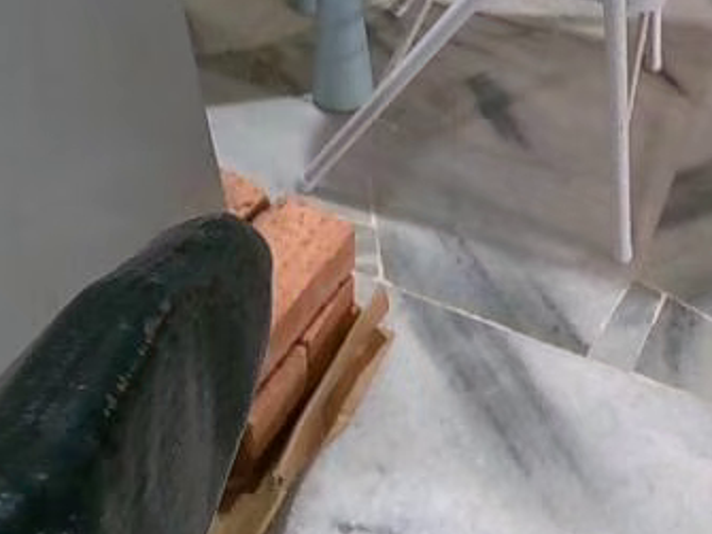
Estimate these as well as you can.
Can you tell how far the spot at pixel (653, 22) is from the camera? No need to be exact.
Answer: about 1252 mm
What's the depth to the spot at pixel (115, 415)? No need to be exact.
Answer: about 67 mm
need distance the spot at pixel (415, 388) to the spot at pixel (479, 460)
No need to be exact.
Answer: about 107 mm
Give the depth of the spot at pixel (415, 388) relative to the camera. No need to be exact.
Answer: about 960 mm
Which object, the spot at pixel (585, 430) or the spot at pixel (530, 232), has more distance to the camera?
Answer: the spot at pixel (530, 232)
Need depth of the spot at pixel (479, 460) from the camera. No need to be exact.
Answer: about 908 mm
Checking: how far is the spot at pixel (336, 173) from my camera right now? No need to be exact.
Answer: about 1159 mm
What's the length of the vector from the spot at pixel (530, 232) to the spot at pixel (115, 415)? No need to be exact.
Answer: about 1055 mm
